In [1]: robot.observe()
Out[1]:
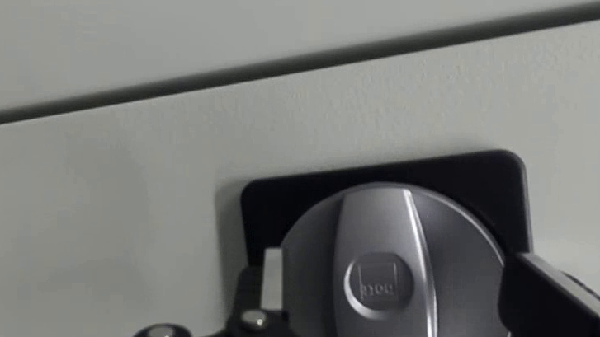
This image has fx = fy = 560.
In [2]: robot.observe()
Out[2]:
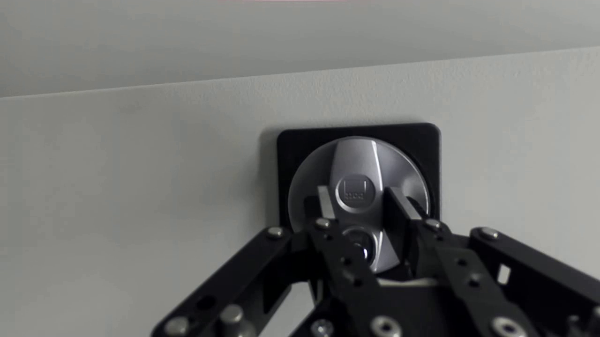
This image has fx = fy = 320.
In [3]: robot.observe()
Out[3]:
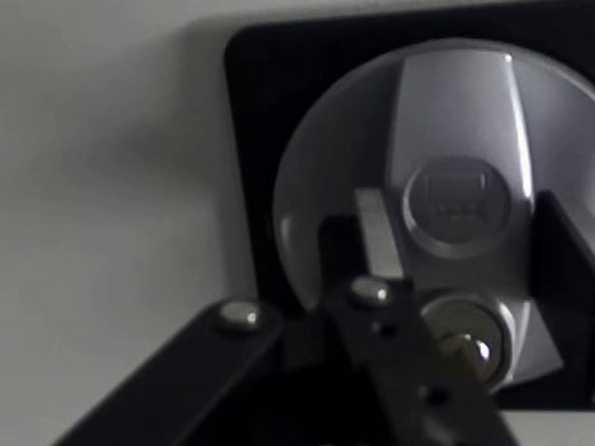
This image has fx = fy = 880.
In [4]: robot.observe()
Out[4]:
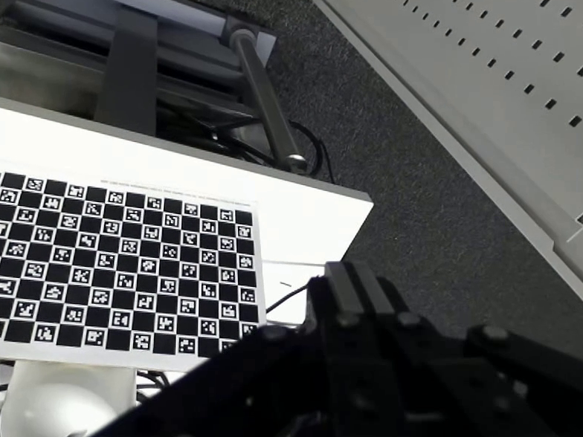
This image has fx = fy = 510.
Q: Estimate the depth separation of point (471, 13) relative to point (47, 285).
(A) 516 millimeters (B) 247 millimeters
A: B
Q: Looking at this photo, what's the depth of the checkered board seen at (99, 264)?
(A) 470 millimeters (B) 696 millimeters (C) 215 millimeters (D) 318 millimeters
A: A
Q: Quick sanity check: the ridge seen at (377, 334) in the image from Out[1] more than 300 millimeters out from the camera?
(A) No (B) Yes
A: A
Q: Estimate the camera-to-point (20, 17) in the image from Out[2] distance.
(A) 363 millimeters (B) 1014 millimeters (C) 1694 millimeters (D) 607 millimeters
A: A
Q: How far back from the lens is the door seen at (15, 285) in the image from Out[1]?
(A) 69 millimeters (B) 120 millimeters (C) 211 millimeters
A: C
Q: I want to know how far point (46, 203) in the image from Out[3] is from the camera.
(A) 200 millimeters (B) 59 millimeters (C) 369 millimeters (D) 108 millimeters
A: A
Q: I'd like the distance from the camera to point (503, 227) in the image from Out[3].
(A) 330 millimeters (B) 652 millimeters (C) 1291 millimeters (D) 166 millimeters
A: D
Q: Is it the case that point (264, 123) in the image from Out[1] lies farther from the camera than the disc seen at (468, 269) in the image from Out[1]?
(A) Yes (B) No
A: A
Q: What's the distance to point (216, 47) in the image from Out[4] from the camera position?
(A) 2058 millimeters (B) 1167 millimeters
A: B
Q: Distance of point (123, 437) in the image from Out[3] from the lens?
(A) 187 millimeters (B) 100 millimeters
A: B
